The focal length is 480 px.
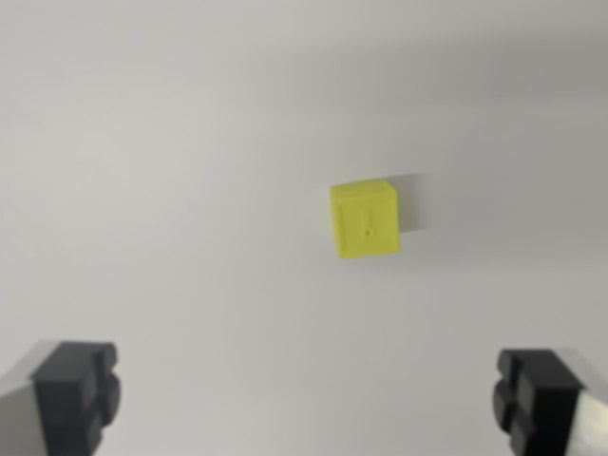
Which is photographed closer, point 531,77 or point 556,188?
point 531,77

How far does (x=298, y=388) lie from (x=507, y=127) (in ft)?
1.076

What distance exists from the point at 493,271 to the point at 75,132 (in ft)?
1.345

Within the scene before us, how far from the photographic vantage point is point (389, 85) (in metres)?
0.423

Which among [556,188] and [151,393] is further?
[151,393]

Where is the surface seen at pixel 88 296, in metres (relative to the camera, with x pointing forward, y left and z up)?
(0.474, 0.218, -0.066)

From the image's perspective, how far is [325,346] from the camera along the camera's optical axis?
0.492m

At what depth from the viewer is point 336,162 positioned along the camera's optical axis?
0.441 meters

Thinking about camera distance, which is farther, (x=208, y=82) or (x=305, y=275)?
(x=305, y=275)

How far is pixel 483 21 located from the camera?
1.343 ft

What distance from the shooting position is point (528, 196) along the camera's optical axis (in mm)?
451

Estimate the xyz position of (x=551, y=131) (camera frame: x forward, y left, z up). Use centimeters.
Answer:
(43.5, -21.5, 8.8)

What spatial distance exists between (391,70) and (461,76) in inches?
2.39

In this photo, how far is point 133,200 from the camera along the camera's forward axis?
0.450 meters

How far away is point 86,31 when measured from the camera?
41.0cm

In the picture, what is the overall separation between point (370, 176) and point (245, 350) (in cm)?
21.7

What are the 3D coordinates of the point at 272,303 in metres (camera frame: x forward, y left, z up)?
(0.479, 0.039, -0.074)

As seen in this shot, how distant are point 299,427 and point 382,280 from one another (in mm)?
189

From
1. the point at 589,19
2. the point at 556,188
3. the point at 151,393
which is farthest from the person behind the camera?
the point at 151,393

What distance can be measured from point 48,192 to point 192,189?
131 mm

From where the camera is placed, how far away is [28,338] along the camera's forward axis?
48.6 cm

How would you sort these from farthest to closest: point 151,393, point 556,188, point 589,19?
point 151,393 → point 556,188 → point 589,19

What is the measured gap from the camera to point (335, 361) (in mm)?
498
